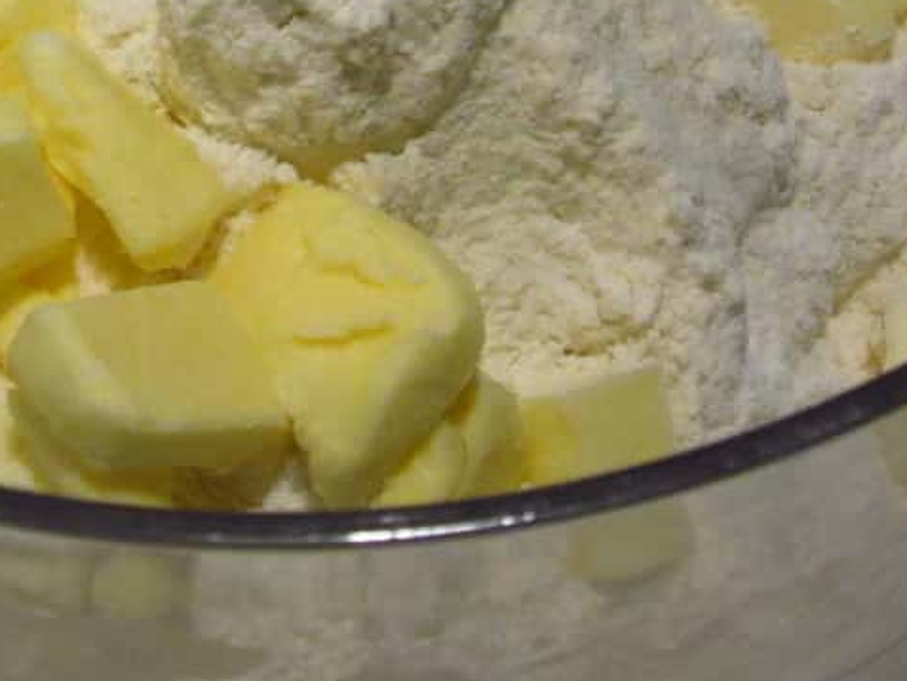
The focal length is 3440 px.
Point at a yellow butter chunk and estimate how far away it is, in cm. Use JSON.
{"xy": [352, 330], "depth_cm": 36.8}
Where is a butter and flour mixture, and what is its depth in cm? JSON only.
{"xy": [386, 29], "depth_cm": 39.3}
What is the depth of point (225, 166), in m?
0.400
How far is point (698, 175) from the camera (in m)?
0.400
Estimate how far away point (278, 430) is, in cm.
36.3
